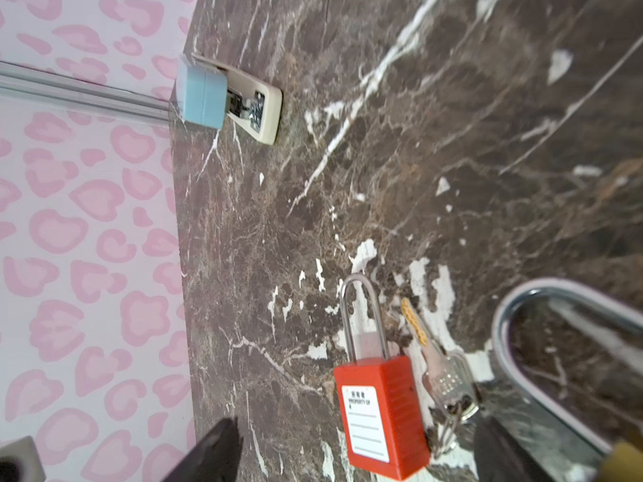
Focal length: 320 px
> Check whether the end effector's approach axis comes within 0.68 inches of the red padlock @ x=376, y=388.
No.
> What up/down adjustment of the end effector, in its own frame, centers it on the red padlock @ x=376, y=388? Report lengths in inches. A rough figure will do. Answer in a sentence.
The TCP, moving up or down in gripper coordinates to center on the red padlock @ x=376, y=388, needs to go 1 inch down.
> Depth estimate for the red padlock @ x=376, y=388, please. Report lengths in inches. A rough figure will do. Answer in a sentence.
The scene depth at the red padlock @ x=376, y=388 is 6 inches.
